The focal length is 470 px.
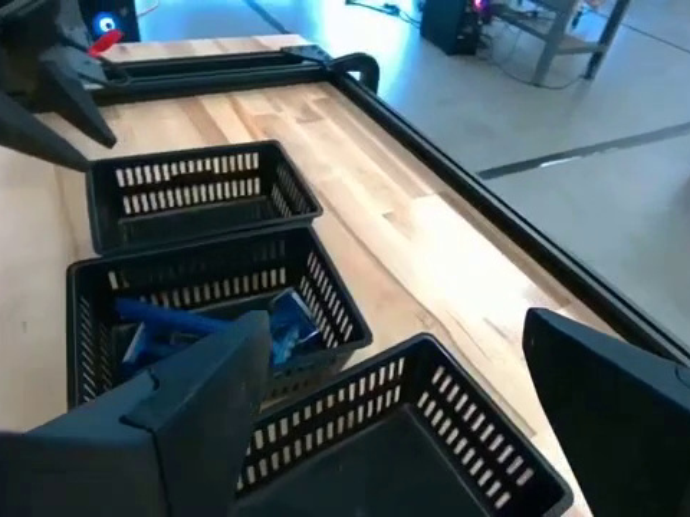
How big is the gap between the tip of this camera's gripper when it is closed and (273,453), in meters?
0.167

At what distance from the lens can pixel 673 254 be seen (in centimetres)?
185.6

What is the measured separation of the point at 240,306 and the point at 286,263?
4.5cm

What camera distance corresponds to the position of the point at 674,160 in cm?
248.4

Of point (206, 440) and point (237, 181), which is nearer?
point (206, 440)

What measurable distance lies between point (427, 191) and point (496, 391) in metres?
0.232

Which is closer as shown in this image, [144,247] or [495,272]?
[144,247]

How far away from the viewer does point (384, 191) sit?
0.473m

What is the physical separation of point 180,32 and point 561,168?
2.411 metres

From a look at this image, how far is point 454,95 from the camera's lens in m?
2.806

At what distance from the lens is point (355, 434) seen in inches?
10.81

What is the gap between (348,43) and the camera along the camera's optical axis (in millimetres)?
3259

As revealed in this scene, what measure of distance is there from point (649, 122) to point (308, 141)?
3.089 metres

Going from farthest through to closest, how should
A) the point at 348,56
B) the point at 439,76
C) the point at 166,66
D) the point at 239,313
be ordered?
the point at 439,76, the point at 348,56, the point at 166,66, the point at 239,313

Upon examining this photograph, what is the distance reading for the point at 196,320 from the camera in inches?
11.58

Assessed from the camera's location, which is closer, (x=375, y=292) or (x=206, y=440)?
(x=206, y=440)

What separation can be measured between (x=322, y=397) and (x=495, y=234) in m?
0.268

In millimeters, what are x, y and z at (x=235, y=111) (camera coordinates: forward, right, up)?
(562, -131, 176)

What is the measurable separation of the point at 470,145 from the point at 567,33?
1562 mm

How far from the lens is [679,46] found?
4033mm

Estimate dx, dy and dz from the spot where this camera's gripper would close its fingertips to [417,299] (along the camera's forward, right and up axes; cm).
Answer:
(25.9, 4.2, -1.4)

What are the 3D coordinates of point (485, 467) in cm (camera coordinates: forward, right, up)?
(25.2, 7.6, -11.4)

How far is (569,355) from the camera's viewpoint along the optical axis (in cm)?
8.6

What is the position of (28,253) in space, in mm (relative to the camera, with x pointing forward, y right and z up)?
(360, -239, 4)

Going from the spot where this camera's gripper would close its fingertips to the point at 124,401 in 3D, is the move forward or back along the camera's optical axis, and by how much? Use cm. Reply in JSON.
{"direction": "back", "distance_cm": 4.3}

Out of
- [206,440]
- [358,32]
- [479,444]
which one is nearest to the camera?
[206,440]

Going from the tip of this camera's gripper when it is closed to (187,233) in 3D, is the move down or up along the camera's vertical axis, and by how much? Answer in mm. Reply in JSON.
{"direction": "up", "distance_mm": 39}
